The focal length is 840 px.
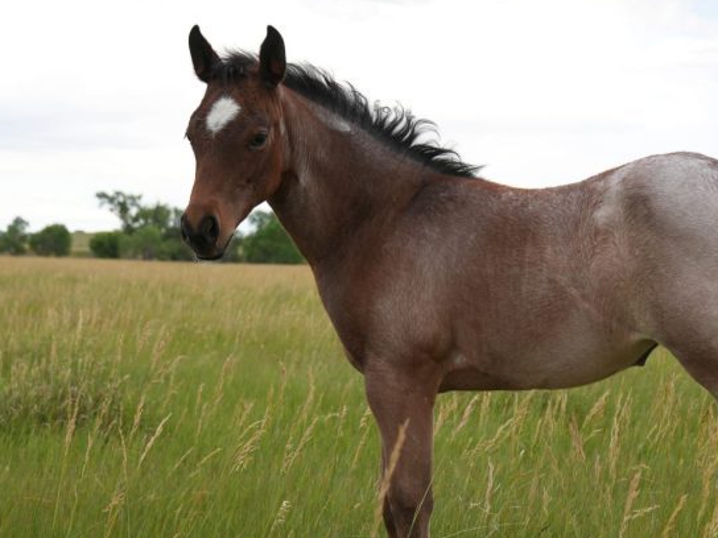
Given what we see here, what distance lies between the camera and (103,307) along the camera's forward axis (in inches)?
522

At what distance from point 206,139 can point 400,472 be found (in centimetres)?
164

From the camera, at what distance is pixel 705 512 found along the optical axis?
4.02 meters

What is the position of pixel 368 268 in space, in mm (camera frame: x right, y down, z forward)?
(52, -2, 3844)

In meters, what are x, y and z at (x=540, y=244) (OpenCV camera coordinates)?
(0.77, -0.10, 3.50)

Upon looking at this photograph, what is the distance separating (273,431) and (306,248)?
2.39 m

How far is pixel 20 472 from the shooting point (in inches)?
199

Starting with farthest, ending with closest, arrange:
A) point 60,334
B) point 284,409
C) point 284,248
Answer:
point 284,248
point 60,334
point 284,409

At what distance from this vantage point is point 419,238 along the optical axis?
12.5 feet

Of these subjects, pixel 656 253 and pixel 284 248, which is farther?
pixel 284 248

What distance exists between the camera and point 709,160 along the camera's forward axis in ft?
10.9

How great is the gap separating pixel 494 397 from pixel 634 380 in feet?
5.14

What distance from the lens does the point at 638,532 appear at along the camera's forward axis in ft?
12.9

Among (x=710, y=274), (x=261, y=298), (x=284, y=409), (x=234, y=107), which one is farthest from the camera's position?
(x=261, y=298)

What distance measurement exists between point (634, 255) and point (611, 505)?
143 centimetres

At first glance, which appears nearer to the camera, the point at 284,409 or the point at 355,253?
the point at 355,253

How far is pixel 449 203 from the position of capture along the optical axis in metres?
3.90

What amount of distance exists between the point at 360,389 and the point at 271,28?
14.2 ft

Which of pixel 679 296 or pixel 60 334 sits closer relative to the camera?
pixel 679 296

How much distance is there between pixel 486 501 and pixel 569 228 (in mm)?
1413

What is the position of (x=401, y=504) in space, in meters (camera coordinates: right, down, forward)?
(0.18, 1.00, 3.54)

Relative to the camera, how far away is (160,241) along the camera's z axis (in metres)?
74.7

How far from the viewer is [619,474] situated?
16.3 ft
